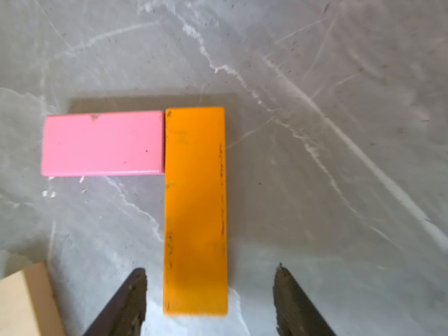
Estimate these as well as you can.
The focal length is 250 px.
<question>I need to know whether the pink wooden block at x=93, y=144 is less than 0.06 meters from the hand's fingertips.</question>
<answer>No</answer>
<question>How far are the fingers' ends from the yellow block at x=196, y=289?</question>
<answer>Close to 10 millimeters.</answer>
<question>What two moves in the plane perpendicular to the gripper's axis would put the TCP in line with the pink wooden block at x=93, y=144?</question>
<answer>Go 55 millimeters left and 34 millimeters up.</answer>
